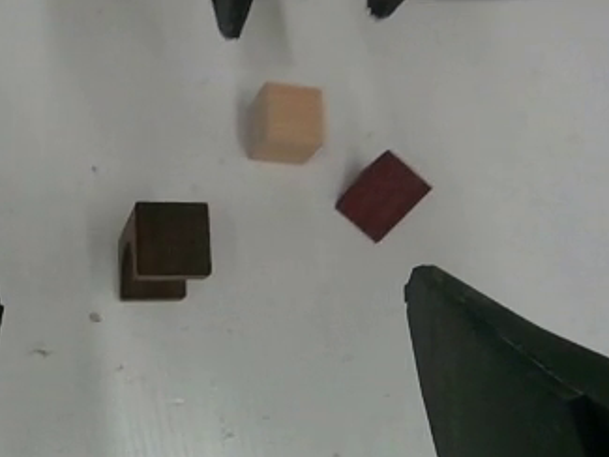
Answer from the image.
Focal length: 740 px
1. Tell me how far into the scene point (77, 113) sits, measured from the camera. [cm] A rough figure will do.
35cm
2. Estimate how far from the lens point (237, 435) is. [cm] A rough figure will do.
33cm
3. Along the viewing direction, how far away is point (566, 70) (cm)? A rough figure will do.
46cm
4. What distance is point (216, 122) from the camera at (cm)? A rough figure will do.
37cm
